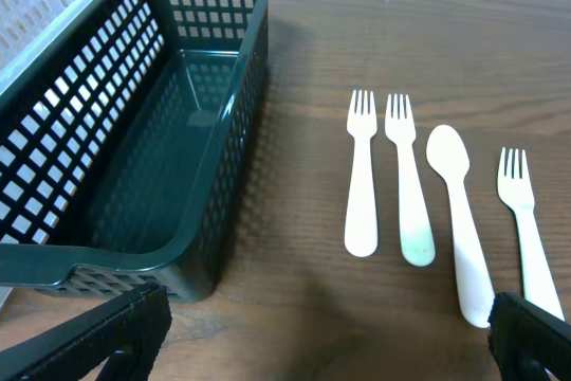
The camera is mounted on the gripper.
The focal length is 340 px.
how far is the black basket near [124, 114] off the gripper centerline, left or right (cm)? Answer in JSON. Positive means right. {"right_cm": -16.9}
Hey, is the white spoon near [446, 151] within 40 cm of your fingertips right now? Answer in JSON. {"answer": true}
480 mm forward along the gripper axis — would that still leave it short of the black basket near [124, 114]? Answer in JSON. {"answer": false}
